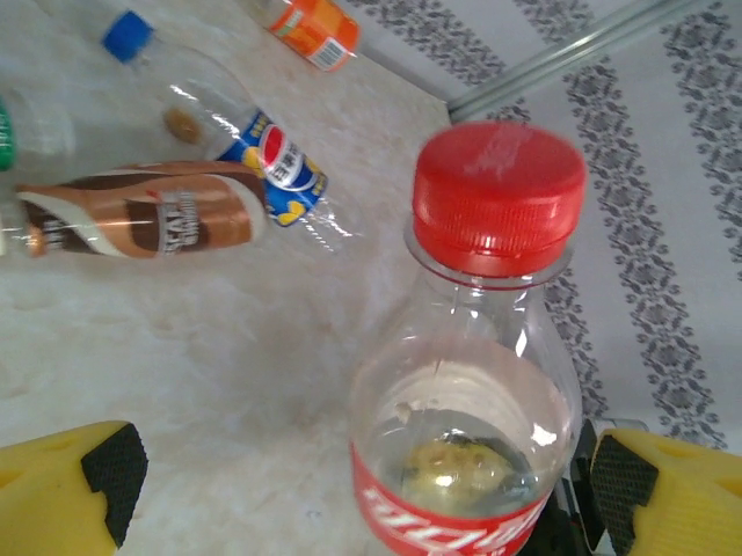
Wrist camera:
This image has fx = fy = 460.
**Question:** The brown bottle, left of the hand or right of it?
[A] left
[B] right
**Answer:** [A]

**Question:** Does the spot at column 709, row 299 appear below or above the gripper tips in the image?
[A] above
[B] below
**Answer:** [A]

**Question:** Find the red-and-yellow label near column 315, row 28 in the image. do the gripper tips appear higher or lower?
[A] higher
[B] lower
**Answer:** [B]

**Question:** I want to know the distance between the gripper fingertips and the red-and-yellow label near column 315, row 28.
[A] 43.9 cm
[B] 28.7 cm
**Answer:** [A]

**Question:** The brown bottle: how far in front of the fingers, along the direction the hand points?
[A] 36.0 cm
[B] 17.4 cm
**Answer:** [B]

